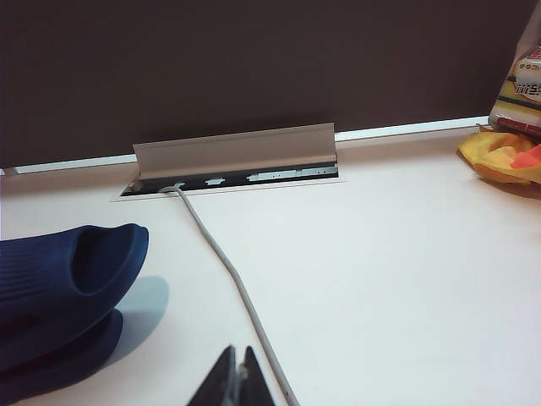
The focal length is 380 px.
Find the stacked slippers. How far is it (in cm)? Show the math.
Location: (59, 271)
Opposite edges: (74, 228), (74, 383)
Apparent span = 383 - 228 = 155 px
True span ≈ 14.1 cm
Depth = focal length * true span / apparent span = 380 * 14.1 / 155 = 34.6 cm
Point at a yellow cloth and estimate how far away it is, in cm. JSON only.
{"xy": [503, 156], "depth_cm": 51.6}
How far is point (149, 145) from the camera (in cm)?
71.0
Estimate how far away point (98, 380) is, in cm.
35.1
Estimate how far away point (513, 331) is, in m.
0.328
